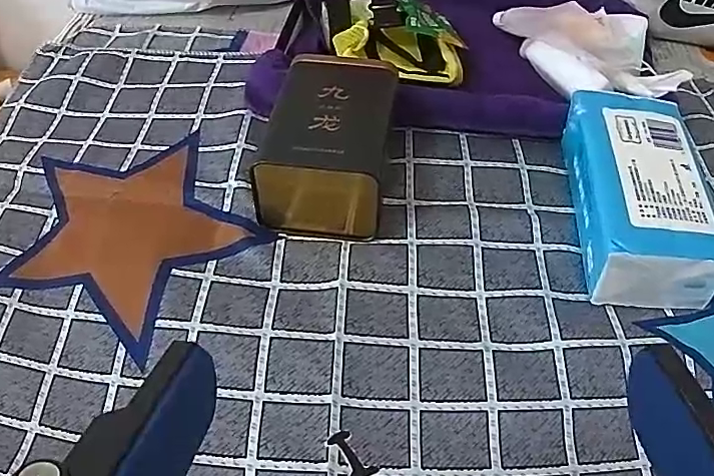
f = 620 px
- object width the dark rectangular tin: 7.8 cm.
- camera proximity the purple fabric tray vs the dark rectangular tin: The dark rectangular tin.
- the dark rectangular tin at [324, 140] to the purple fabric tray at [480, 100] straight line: 14.4 cm.
